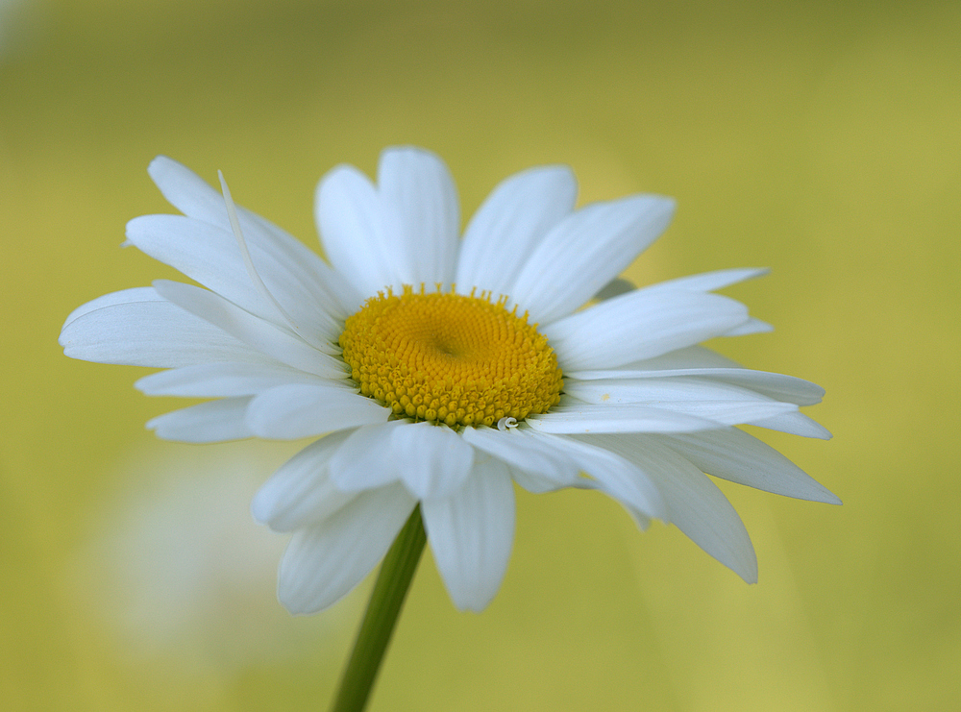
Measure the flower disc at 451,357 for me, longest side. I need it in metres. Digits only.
0.016
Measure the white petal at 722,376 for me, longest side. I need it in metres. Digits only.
0.017
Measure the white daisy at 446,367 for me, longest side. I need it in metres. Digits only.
0.049
